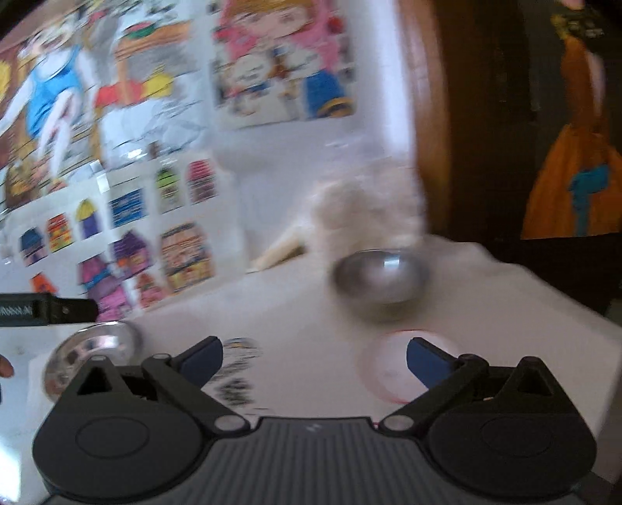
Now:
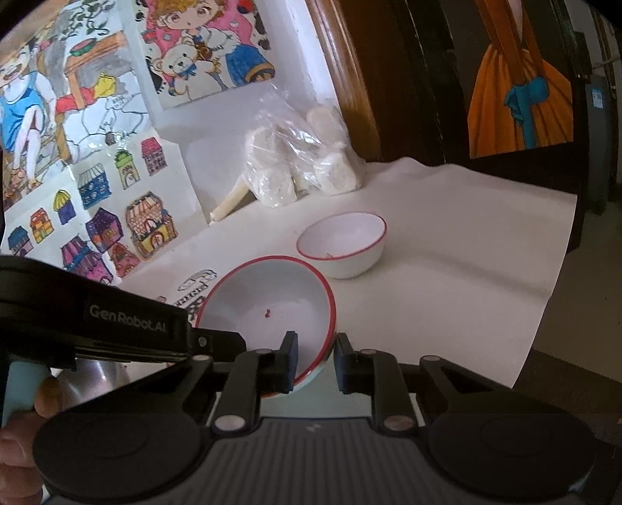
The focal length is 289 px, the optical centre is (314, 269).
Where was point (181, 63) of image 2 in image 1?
[253, 77]
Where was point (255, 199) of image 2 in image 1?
[306, 256]
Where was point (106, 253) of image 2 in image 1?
[129, 280]
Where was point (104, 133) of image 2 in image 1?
[148, 142]
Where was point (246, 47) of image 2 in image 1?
[328, 73]
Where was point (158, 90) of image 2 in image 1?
[221, 104]
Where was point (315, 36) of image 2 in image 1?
[404, 79]
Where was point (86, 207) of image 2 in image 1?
[114, 224]
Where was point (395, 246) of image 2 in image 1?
hidden
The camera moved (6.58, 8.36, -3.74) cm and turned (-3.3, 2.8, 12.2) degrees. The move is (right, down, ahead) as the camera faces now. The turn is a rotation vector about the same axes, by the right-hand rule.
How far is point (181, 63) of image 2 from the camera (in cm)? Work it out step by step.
In image 1: (253, 77)
Lens distortion: too large to triangulate
Estimated depth ≈ 37.9 cm
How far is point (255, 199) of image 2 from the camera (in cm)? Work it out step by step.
In image 1: (306, 256)
Lens distortion: small
With the camera's turn undone = (306, 256) rotated by (3.3, -2.8, -12.2) degrees = (288, 243)
Shift in y = 243 − 199 = 44 px
Pixels from centre = 243 − 269 = -26 px
Depth = (focal length × move down − pixels from centre × move ahead) / shift = (289 × 8.36 − (-26) × (-3.74)) / 44 = (2416.04 − 97.24) / 44 = 2318.8 / 44 = 52.7 cm
